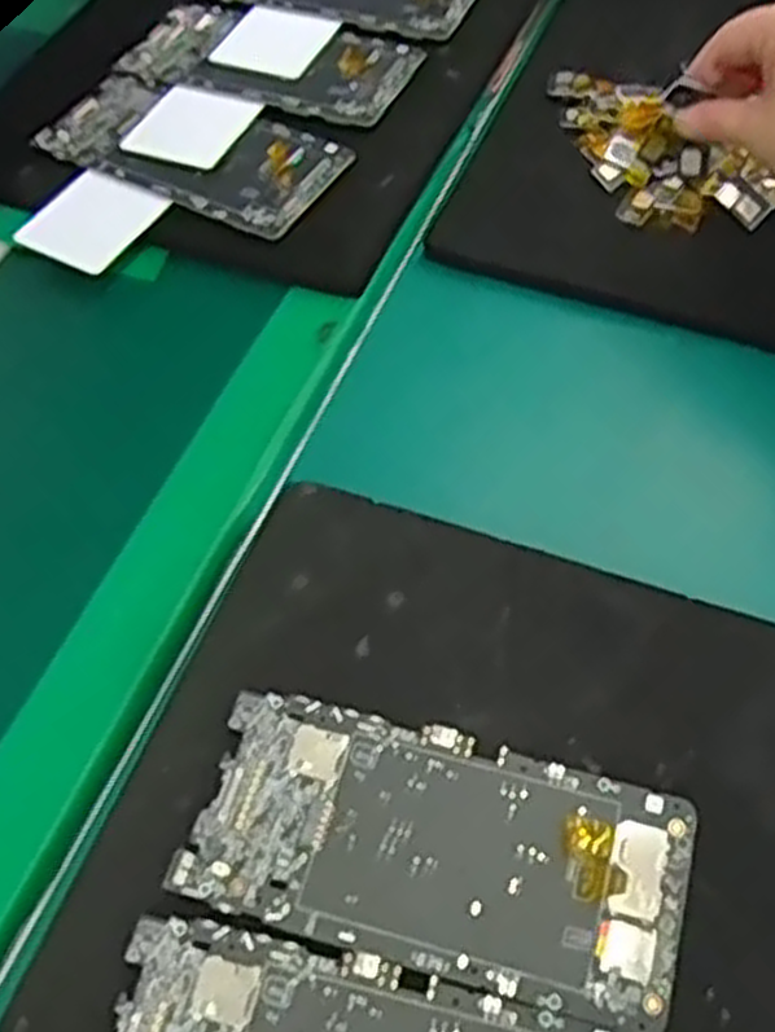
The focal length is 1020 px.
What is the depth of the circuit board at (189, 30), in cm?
55.7
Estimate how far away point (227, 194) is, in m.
0.520
